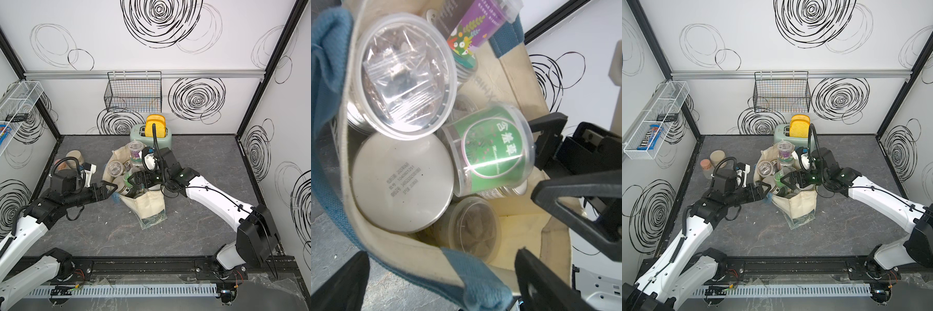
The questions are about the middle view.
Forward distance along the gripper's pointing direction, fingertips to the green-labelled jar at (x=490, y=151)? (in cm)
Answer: Still 7.7 centimeters.
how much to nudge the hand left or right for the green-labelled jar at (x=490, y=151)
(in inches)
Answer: 1.7 inches right, more or less.
